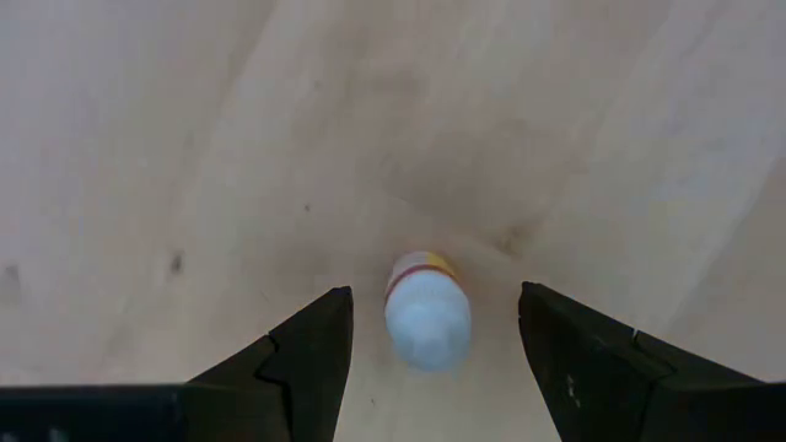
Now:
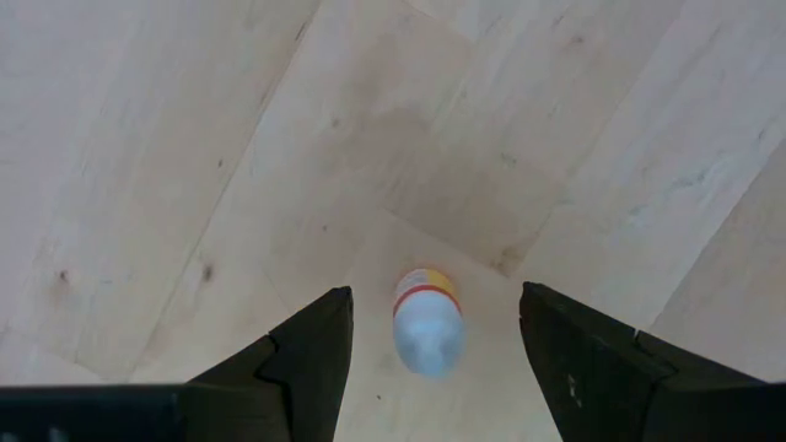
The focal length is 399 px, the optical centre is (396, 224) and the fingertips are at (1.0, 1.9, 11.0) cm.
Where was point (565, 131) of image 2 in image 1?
[573, 95]
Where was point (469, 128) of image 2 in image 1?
[466, 92]
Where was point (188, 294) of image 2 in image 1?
[153, 288]
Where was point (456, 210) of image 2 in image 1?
[455, 185]
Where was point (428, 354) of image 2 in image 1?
[428, 343]
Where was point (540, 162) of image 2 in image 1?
[547, 130]
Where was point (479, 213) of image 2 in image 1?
[481, 187]
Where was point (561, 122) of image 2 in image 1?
[568, 84]
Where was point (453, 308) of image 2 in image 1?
[457, 292]
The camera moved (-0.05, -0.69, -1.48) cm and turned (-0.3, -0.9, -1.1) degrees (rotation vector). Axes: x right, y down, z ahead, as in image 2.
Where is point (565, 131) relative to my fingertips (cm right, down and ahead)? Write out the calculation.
Match in image 1: (573, 95)
Lens distortion: small
With the camera's turn undone = (573, 95) rotated by (0.3, 0.9, 1.1) degrees = (583, 95)
Disparity in y = 95 − 131 = -36 px
Pixels from centre = 95 − 224 = -129 px
Depth = (focal length × move down − pixels from centre × move ahead) ÷ disparity = (399 × (-0.69) − (-129) × (-1.48)) ÷ (-36) = (-275.31 − 190.92) ÷ (-36) = -466.23 ÷ (-36) = 13.0 cm
Right of the camera = (x − centre x) × depth ÷ focal length = (565 − 396) × 13.0 ÷ 399 = 5.5 cm
Down from the camera = (y − centre y) × depth ÷ focal length = (131 − 224) × 13.0 ÷ 399 = -3.0 cm
Offset = (right, down, depth) − fingertips = (5.5, -3.0, 13.0) − (1.0, 1.9, 11.0) = (4.5, -4.9, 2.0) cm
Would the fingertips close on that exact spot? no
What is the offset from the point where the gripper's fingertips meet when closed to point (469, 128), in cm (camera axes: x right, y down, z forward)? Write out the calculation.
Match in image 1: (466, 92)
Lens distortion: small
With the camera's turn undone = (466, 92) rotated by (0.3, 0.9, 1.1) degrees = (475, 91)
Disparity in y = 91 − 128 = -37 px
Pixels from centre = 91 − 224 = -133 px
Depth = (focal length × move down − pixels from centre × move ahead) ÷ disparity = (399 × (-0.69) − (-133) × (-1.48)) ÷ (-37) = (-275.31 − 196.84) ÷ (-37) = -472.15 ÷ (-37) = 12.8 cm
Right of the camera = (x − centre x) × depth ÷ focal length = (469 − 396) × 12.8 ÷ 399 = 2.3 cm
Down from the camera = (y − centre y) × depth ÷ focal length = (128 − 224) × 12.8 ÷ 399 = -3.1 cm
Offset = (right, down, depth) − fingertips = (2.3, -3.1, 12.8) − (1.0, 1.9, 11.0) = (1.3, -5.0, 1.8) cm
Would the fingertips close on that exact spot? no
